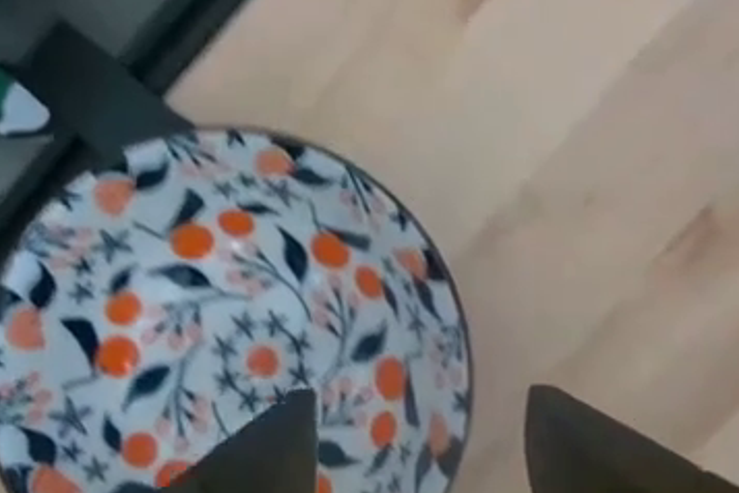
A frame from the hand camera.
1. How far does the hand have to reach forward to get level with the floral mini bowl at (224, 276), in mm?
91 mm
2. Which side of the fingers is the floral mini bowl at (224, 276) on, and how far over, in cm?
left: 5.2 cm
